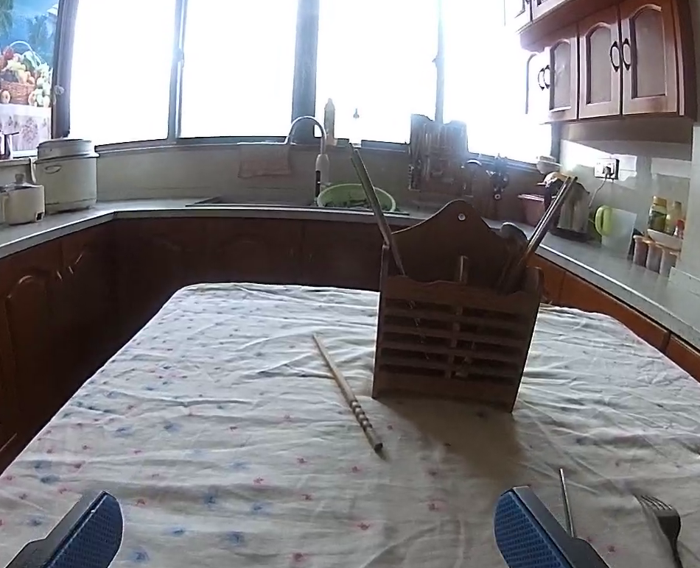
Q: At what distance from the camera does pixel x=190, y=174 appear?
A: ~2.06 m
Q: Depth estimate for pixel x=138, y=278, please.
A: ~1.58 m
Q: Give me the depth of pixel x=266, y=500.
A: ~0.27 m
